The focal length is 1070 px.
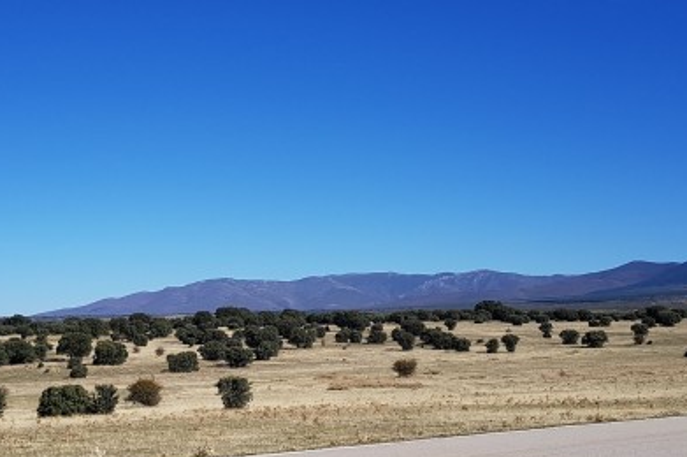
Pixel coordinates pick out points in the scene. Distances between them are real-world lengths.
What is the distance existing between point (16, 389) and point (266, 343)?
68.6 feet

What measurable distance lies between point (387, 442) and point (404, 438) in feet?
2.54

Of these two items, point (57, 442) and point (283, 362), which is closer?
point (57, 442)

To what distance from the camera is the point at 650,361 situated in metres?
58.8

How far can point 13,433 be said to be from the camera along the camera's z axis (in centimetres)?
2518

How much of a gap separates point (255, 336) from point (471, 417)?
142 ft

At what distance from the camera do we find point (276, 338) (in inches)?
2784

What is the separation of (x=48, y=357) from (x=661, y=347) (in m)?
39.4

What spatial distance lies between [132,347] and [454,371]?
1025 inches

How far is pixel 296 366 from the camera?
59478 millimetres

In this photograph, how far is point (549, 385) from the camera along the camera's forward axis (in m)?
43.8

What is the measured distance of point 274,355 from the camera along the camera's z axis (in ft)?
214

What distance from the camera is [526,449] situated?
19301mm

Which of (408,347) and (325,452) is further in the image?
(408,347)

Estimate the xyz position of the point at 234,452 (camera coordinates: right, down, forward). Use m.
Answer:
(-1.96, 4.04, 19.16)

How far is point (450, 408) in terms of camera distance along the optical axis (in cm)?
3158

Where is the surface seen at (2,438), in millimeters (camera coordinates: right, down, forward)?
(-7556, 4657, 23360)

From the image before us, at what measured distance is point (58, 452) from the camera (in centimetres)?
1945

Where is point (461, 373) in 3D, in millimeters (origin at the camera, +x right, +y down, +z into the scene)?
(5874, 7259, 53685)

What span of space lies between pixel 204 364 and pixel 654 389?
95.4 ft

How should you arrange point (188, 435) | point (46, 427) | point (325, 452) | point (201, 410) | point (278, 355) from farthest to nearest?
point (278, 355) → point (201, 410) → point (46, 427) → point (188, 435) → point (325, 452)

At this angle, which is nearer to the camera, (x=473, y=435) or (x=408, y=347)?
(x=473, y=435)

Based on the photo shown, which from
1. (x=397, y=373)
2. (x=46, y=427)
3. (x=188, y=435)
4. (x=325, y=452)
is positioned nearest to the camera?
(x=325, y=452)
